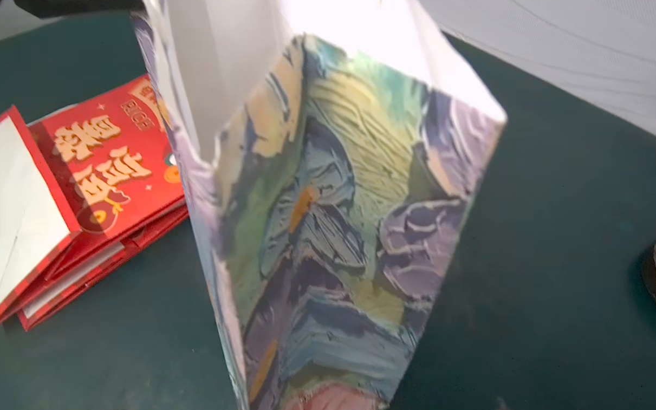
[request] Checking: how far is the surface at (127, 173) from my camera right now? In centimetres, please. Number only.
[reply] 36.8
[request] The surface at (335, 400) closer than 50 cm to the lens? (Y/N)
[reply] Y
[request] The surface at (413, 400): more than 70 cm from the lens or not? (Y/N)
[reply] N
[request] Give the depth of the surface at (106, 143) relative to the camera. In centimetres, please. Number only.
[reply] 39.3
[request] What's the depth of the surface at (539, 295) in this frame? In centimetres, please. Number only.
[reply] 35.5
